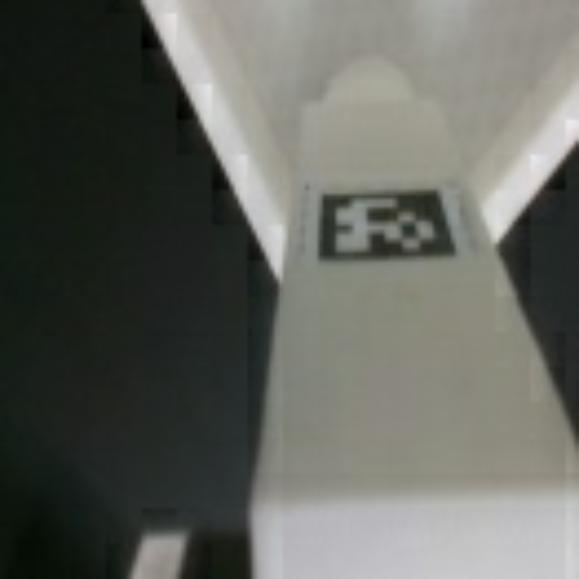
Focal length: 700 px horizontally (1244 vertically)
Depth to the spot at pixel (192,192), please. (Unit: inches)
Its depth is about 8.2 inches.
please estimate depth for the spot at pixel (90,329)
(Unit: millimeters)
The depth is 222 millimeters.
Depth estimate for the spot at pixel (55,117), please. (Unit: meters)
Close to 0.211 meters.
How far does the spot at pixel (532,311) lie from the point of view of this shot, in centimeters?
19.7 centimeters or so.
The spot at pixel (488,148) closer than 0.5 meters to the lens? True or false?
True.
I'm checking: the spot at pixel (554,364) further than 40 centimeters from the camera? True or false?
False.
